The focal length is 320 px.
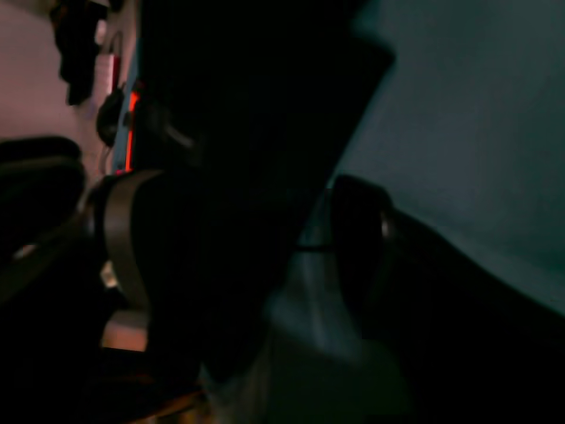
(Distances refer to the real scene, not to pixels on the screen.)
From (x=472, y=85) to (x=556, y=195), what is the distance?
4.0 centimetres

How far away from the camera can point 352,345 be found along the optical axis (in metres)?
0.124

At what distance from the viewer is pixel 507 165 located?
9.3cm

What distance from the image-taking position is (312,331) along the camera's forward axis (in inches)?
5.46

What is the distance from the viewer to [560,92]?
8.7 centimetres

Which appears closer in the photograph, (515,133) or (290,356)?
(515,133)

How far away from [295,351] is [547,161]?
112mm

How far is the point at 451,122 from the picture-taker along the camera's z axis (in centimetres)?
10.5

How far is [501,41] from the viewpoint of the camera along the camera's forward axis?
9.9cm

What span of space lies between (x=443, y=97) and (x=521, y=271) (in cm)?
5.7

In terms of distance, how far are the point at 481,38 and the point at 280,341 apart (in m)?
0.137

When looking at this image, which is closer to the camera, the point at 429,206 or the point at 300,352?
the point at 429,206

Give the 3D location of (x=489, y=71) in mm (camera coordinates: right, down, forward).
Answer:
(60, -41, 100)

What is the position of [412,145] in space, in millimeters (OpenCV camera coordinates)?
(43, -22, 114)

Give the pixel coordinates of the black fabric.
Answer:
[236, 176]

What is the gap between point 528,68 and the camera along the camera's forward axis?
0.093m

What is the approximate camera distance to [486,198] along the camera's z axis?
9.4 centimetres
